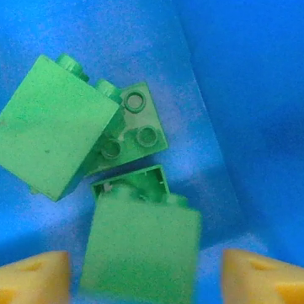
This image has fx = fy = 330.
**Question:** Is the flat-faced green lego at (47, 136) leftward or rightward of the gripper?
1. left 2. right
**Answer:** 1. left

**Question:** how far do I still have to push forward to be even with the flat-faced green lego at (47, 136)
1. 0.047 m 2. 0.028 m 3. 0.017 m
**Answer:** 2. 0.028 m

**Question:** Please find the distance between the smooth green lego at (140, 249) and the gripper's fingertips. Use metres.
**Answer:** 0.005 m

